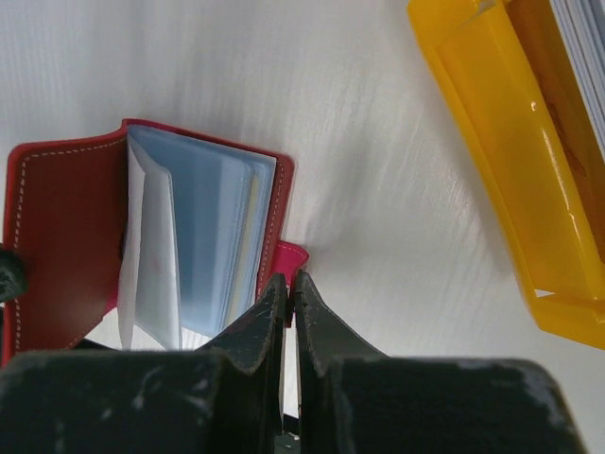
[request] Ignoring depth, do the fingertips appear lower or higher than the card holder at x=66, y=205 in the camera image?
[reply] lower
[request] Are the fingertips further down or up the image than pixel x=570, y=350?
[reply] up
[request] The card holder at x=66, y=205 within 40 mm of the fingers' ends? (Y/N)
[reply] N
